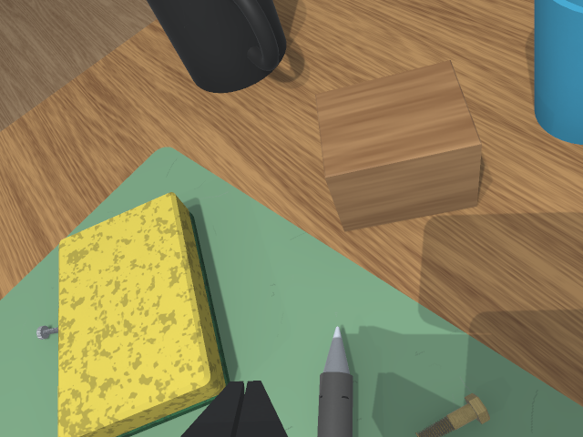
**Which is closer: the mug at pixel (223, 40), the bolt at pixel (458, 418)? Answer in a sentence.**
Checking the mug at pixel (223, 40) against the bolt at pixel (458, 418), the one with less depth is the bolt.

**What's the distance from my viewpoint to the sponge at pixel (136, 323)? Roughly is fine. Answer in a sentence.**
Looking through the camera, the sponge at pixel (136, 323) is about 22 centimeters away.

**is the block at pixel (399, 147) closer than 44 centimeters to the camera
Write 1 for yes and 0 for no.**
1

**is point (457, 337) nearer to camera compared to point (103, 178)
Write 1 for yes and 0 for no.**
1

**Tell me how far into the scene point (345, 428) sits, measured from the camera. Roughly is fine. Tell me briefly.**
The distance from the camera to point (345, 428) is 18 centimeters.

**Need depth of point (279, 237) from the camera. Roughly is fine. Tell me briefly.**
Measured from the camera, point (279, 237) is 25 centimeters away.

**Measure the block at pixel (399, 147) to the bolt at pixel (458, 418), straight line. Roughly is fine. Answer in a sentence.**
The 3D distance between the block at pixel (399, 147) and the bolt at pixel (458, 418) comes to 11 centimeters.

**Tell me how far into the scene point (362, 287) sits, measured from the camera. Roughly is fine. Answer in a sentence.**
The estimated depth of point (362, 287) from the camera is 22 centimeters.

